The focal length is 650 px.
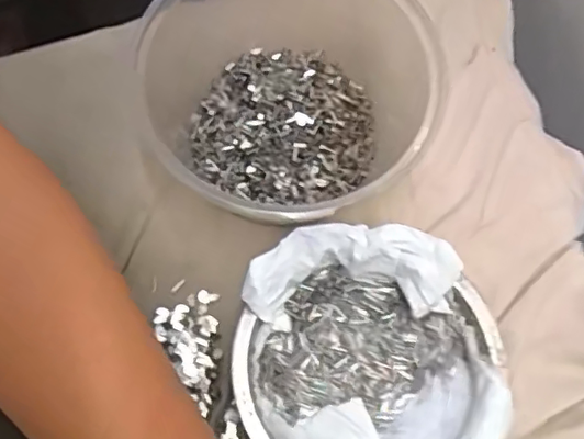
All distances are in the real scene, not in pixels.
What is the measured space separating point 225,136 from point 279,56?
2.24 inches

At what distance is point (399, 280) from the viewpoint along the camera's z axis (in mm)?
325

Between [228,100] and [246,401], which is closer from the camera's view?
[246,401]

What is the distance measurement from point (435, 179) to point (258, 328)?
5.25 inches

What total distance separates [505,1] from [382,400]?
0.824ft

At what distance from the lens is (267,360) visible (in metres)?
0.322

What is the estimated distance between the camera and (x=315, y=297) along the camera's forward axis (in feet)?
1.101

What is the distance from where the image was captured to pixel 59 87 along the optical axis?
0.367 meters

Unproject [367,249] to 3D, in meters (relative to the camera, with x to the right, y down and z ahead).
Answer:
(0.036, 0.015, 0.319)

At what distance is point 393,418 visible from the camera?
1.038 ft

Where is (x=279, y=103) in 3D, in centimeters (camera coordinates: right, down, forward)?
(-0.7, -6.2, 34.8)

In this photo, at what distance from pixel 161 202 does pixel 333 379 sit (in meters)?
0.127

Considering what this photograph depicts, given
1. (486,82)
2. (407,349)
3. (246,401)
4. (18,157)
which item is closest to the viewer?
(18,157)

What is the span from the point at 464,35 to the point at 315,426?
9.38 inches

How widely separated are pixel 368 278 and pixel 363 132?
8.1 cm

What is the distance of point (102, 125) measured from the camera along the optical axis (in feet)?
1.204

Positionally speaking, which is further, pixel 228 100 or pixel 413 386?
pixel 228 100

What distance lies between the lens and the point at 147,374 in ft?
0.752

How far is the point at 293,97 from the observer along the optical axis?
1.150 feet

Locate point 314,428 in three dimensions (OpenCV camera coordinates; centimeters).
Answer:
(1.0, 9.7, 30.7)

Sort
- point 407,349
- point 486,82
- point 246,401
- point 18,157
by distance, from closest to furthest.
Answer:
1. point 18,157
2. point 246,401
3. point 407,349
4. point 486,82

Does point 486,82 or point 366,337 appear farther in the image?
point 486,82

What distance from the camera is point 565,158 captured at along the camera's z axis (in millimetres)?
383
